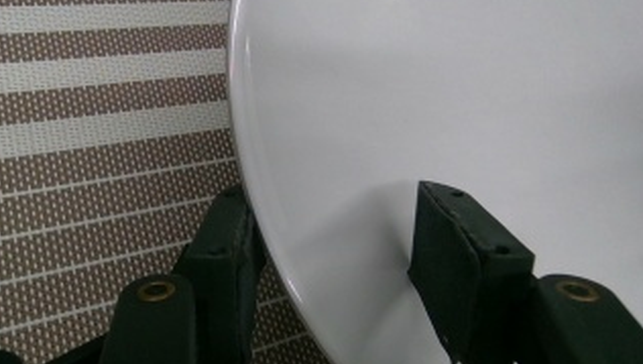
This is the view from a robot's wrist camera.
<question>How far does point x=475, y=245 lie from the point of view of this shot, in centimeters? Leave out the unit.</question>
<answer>7.3</answer>
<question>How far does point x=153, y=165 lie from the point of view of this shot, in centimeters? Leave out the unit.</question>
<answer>14.4</answer>
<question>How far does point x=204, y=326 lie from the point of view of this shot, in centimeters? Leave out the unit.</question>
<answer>7.1</answer>
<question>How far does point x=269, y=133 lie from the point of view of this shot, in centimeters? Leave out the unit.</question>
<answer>9.0</answer>
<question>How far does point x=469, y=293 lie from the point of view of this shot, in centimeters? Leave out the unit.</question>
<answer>7.4</answer>
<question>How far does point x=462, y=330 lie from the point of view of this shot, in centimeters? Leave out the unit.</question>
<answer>7.6</answer>
